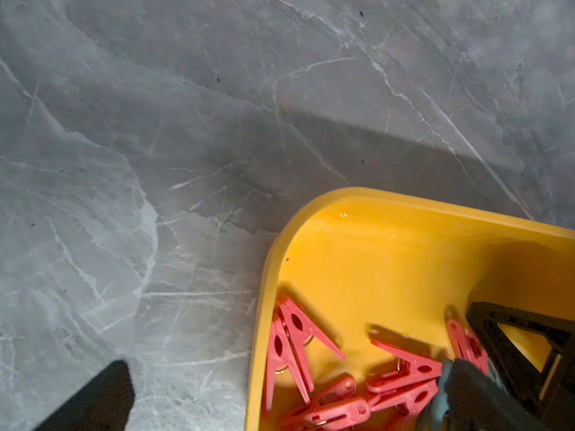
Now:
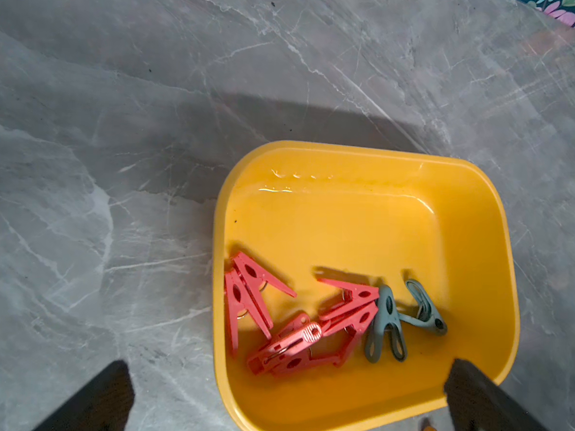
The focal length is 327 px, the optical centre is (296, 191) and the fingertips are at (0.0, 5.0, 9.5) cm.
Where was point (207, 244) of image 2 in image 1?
[253, 281]
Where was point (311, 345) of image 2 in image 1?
[355, 424]
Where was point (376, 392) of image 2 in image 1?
out of view
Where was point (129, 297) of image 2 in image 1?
[164, 327]
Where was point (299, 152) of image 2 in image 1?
[375, 201]
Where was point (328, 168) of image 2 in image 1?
[405, 219]
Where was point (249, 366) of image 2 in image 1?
[280, 430]
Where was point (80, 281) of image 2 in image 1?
[116, 303]
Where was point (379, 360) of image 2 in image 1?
out of view
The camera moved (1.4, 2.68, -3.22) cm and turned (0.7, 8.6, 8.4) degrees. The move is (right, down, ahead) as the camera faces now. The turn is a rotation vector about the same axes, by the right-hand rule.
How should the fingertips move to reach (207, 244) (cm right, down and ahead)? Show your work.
In image 1: (253, 281)
Lens distortion: small
Corrected for the turn = (253, 281) rotated by (-0.7, -8.6, -8.4) degrees = (216, 297)
Disparity in y = 297 − 244 = 53 px
Pixels from centre = 297 − 191 = 106 px
Depth = (focal length × move down − pixels from centre × move ahead) ÷ disparity = (327 × 2.68 − 106 × (-3.22)) ÷ 53 = (876.36 − (-341.32)) ÷ 53 = 1217.68 ÷ 53 = 23.0 cm
Right of the camera ≈ -6.3 cm
Down from the camera ≈ 3.5 cm
From the fingertips = (right, down, depth) − fingertips = (-6.3, 3.5, 23.0) − (0.0, 5.0, 9.5) = (-6.3, -1.5, 13.5) cm
Between the fingers? no
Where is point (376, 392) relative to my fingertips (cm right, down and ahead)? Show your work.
In image 1: out of view, so can't triangulate
Depth ≈ 22.4 cm
Right of the camera ≈ 5.5 cm
Down from the camera ≈ 12.9 cm
From the fingertips = (right, down, depth) − fingertips = (5.5, 12.9, 22.4) − (0.0, 5.0, 9.5) = (5.5, 7.9, 12.9) cm
Between the fingers? no
